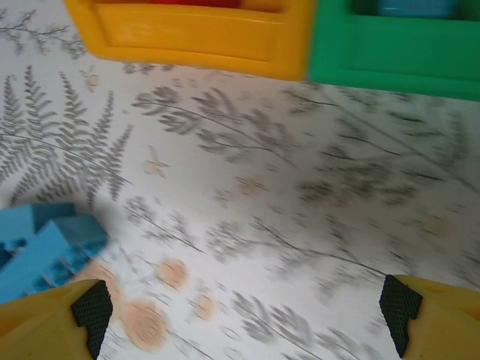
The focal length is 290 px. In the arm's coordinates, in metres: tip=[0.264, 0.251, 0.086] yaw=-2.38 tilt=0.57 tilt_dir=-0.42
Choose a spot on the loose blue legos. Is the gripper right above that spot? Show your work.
Loose blue legos: at (41, 252)
Where the gripper would land: (274, 254)
Error right in the image: about -0.126 m
Error up in the image: about 0.004 m
Image right, in the arm's axes = (cos(yaw), sin(yaw)) = (cos(-2.38), sin(-2.38)) = (-0.724, -0.690)
Image up, in the arm's axes = (-sin(yaw), cos(yaw)) = (0.690, -0.724)
Move = error right * image right + error up * image up = -0.126 * (-0.724, -0.690) + 0.004 * (0.690, -0.724) = (0.094, 0.084) m
Goal = tip + move = (0.264, 0.251) + (0.094, 0.084) = (0.358, 0.335) m
Distance to move = sqrt(0.094^2 + 0.084^2) = 0.126 m
Lined up (within 0.02 m)? 0.126 >= 0.02, so no
